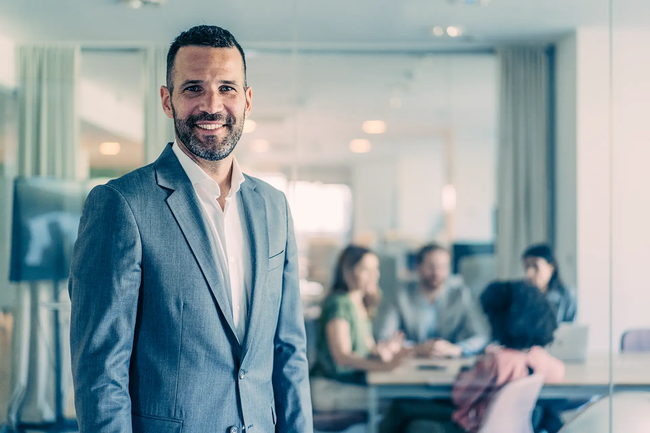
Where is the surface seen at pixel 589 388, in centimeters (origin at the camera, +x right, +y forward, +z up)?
(133, 277, -86)

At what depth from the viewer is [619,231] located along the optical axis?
275 centimetres

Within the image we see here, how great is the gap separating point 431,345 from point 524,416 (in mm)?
582

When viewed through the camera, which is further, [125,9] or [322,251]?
[322,251]

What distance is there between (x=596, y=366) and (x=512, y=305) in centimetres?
49

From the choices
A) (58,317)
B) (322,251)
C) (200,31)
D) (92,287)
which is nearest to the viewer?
(92,287)

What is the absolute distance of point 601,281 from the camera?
9.09ft

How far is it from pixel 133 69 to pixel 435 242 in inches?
68.7

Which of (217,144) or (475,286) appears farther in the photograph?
(475,286)

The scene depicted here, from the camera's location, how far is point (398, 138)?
298 cm

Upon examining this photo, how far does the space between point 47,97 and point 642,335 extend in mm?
3017

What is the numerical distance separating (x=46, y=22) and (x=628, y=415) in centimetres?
323

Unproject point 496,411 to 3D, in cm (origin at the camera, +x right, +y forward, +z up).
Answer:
(86, 276, -97)

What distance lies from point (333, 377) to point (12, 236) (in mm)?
1677

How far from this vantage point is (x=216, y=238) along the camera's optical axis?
150 centimetres

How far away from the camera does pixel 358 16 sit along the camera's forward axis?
262 centimetres

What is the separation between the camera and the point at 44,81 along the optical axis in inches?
92.1

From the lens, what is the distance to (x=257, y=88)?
8.23 ft

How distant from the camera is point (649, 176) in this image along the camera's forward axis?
9.02 ft

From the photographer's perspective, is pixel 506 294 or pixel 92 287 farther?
pixel 506 294

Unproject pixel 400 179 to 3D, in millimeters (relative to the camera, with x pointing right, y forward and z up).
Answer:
(401, 2945, 195)

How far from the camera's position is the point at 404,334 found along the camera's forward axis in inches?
123

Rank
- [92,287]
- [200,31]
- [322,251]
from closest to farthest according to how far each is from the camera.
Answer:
[92,287]
[200,31]
[322,251]
